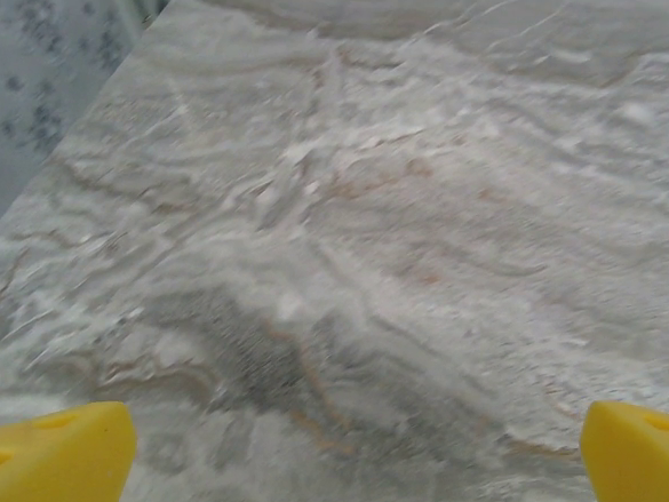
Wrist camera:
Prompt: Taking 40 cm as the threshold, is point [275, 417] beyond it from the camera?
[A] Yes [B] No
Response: B

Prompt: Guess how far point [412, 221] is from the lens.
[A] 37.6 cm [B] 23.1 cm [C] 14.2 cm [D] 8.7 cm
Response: B

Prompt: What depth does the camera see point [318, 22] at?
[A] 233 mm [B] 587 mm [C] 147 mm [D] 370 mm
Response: D

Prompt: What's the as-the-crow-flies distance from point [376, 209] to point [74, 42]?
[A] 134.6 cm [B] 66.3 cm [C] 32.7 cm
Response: C

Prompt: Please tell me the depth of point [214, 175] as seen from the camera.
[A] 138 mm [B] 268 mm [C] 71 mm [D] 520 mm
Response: B

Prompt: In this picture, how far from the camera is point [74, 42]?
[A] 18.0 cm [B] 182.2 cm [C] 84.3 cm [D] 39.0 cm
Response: D

